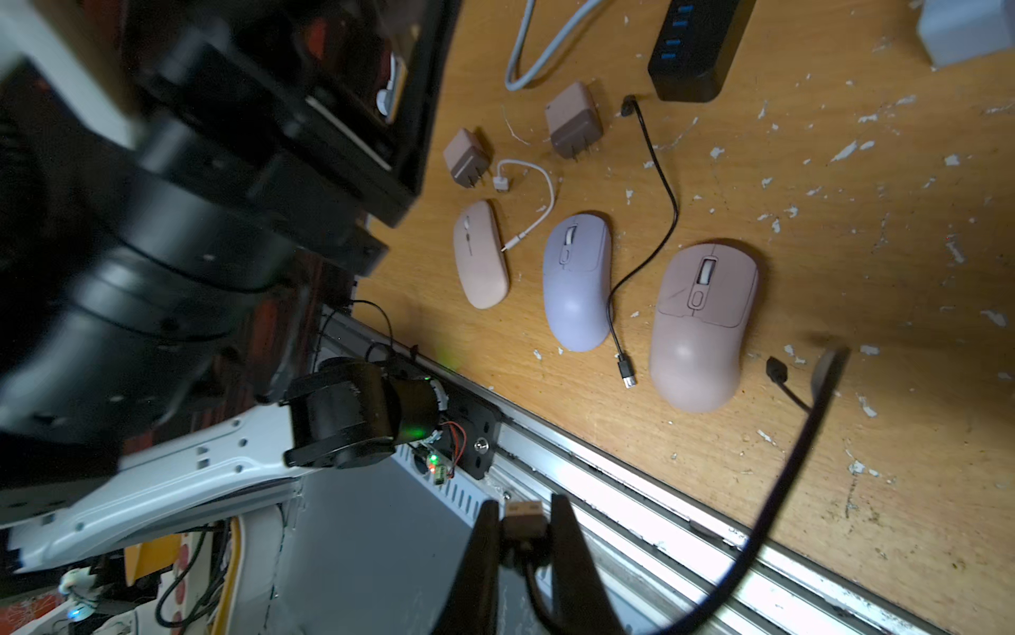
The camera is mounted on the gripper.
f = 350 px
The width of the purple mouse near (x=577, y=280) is 6cm.
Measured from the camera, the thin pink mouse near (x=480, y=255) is 37cm away.
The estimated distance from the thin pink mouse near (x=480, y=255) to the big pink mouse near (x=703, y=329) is 22cm.
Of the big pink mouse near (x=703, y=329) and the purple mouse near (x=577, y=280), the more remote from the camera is the purple mouse.
